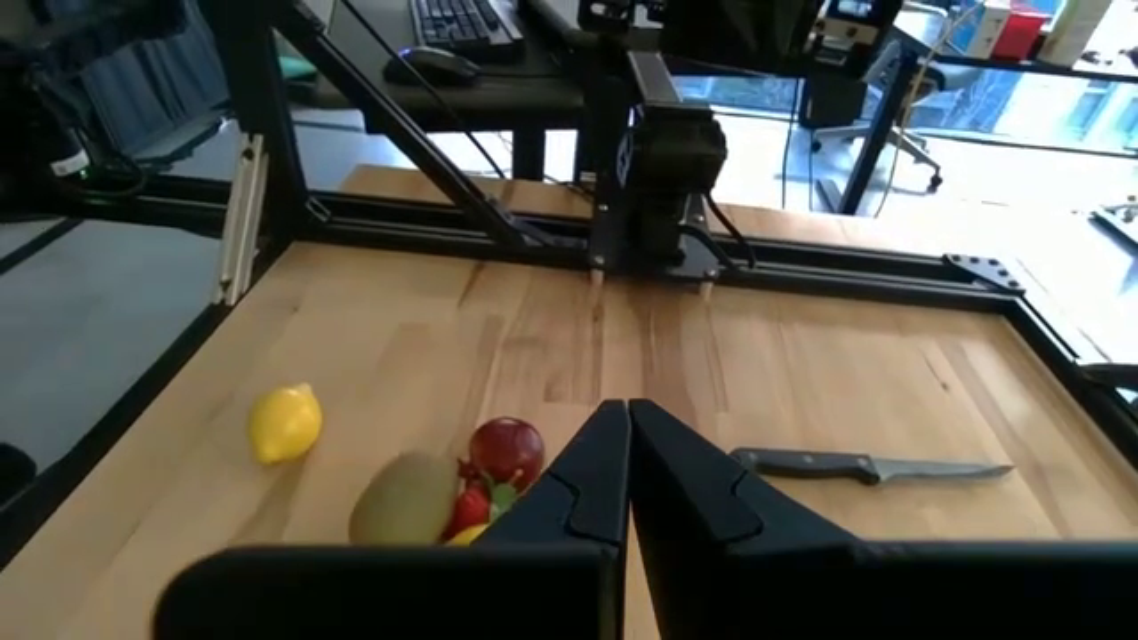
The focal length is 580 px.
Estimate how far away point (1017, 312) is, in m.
0.560
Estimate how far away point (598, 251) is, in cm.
55.1
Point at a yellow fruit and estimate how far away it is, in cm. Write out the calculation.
Position in the image: (287, 418)
Edge pixels: (277, 391), (293, 458)
Size in the image = √((293 − 277)² + (458 − 391)²) = 69 px
Physical size ≈ 4.4 cm
Depth = focal length × physical size ÷ size in the image = 580 × 4.4 ÷ 69 = 37.0 cm
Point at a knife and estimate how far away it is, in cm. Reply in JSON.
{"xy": [811, 464], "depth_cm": 39.4}
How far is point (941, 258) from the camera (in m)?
0.618
